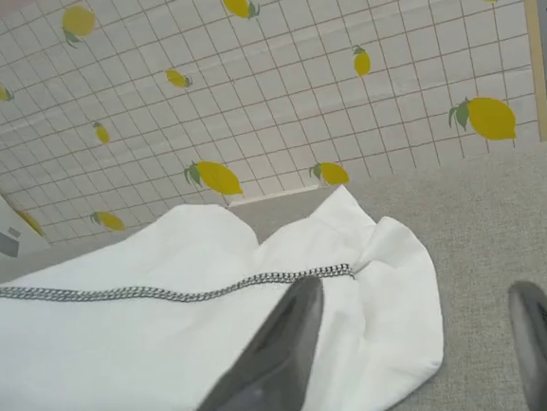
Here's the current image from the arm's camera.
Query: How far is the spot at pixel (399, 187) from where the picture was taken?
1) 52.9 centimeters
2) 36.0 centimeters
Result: 2
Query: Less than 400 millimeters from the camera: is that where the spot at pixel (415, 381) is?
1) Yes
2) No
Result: 1
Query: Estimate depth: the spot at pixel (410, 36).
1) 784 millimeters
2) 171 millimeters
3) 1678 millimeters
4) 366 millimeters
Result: 1
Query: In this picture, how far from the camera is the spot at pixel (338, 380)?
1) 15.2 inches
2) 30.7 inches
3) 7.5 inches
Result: 3
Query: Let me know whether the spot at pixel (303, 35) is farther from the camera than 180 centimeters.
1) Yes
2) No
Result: 2
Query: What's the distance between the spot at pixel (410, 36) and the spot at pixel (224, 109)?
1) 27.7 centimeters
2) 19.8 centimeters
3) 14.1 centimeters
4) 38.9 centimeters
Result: 4
